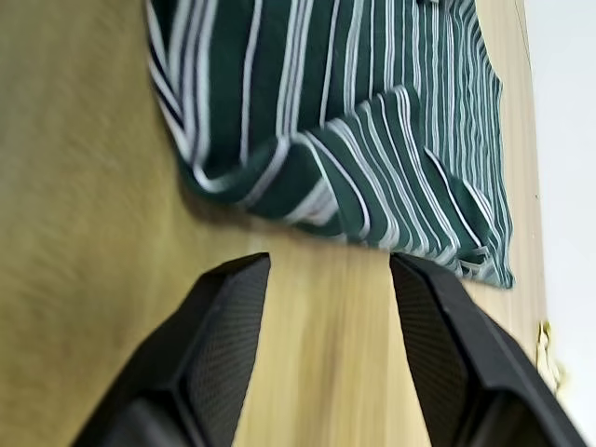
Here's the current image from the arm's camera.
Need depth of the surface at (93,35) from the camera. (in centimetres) approx. 8.5 centimetres
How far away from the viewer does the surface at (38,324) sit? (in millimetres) approx. 75 millimetres
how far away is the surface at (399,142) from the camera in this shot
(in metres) approx. 0.192 metres
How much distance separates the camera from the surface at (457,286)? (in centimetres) approx. 7.0 centimetres
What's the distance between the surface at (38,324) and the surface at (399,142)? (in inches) approx. 7.9 inches
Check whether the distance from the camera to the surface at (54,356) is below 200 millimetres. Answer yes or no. yes
